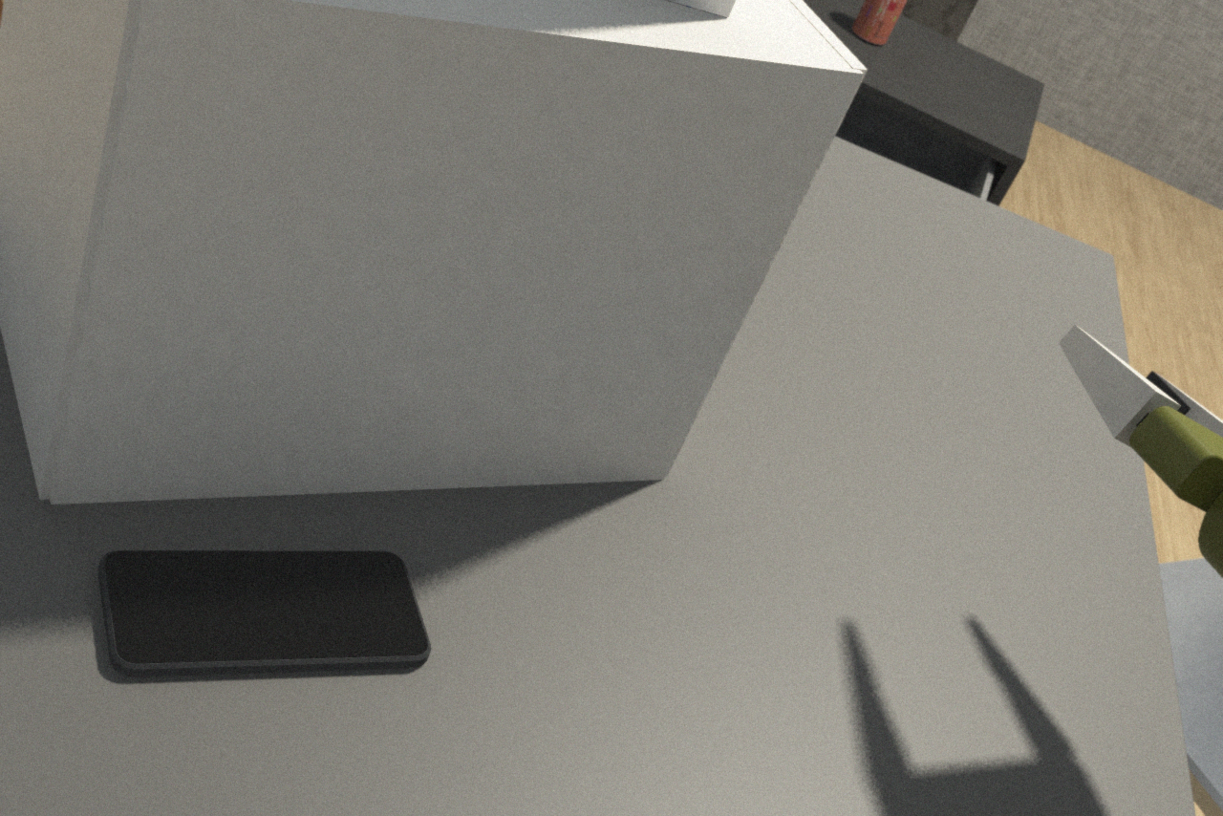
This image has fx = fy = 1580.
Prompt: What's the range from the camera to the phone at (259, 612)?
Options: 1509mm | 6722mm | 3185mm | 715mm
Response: 715mm

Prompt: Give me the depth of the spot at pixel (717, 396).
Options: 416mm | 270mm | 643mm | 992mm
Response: 992mm

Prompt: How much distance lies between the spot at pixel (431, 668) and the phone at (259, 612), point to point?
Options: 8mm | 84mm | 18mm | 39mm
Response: 84mm

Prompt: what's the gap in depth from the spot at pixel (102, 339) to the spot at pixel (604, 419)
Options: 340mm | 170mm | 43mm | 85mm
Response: 170mm

